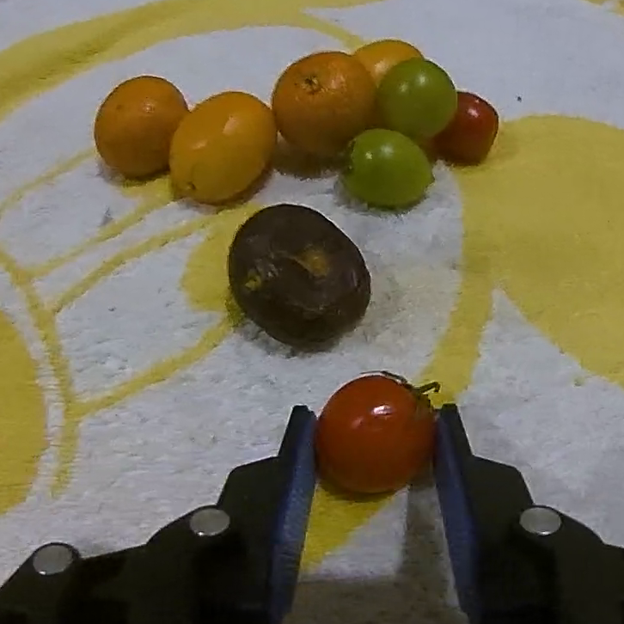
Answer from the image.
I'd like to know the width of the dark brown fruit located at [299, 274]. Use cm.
4 cm.

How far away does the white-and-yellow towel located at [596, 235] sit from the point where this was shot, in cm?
18 cm.

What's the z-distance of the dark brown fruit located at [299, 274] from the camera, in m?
0.14 m.

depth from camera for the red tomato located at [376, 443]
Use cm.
11 cm.

